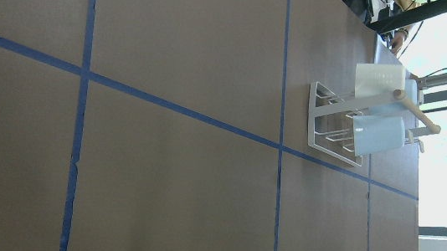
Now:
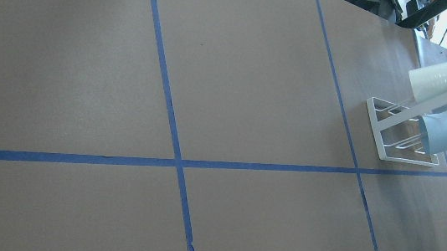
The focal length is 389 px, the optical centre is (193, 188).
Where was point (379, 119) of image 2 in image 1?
[317, 105]
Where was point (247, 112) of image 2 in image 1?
[181, 48]
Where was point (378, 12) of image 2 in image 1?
[351, 5]
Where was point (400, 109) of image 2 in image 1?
[338, 100]
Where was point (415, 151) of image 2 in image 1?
[343, 146]
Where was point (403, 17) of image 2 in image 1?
[372, 20]
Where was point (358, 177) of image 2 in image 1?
[280, 154]
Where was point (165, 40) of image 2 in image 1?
out of view
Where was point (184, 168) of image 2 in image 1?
[90, 81]
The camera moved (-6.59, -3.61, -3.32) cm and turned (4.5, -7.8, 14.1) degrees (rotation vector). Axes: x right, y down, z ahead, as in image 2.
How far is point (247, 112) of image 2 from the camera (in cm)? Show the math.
Match in image 1: (181, 48)
Lens distortion: small
With the camera's turn undone = (181, 48) rotated by (-4.5, 7.8, -14.1) degrees = (204, 82)
Parallax in x = 204 - 247 = -43 px
Pixels from centre = 204 - 193 = 11 px
Depth = (focal length × move right - pixels from centre × move ahead) / parallax = (389 × (-6.59) - 11 × (-3.32)) / (-43) = (-2563.51 - (-36.52)) / (-43) = -2526.99 / (-43) = 58.8 cm
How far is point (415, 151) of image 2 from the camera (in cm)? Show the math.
Match in image 1: (343, 146)
Lens distortion: small
With the camera's turn undone = (343, 146) rotated by (-4.5, 7.8, -14.1) degrees = (393, 131)
Parallax in x = 393 - 415 = -22 px
Pixels from centre = 393 - 193 = 200 px
Depth = (focal length × move right - pixels from centre × move ahead) / parallax = (389 × (-6.59) - 200 × (-3.32)) / (-22) = (-2563.51 - (-664)) / (-22) = -1899.51 / (-22) = 86.3 cm
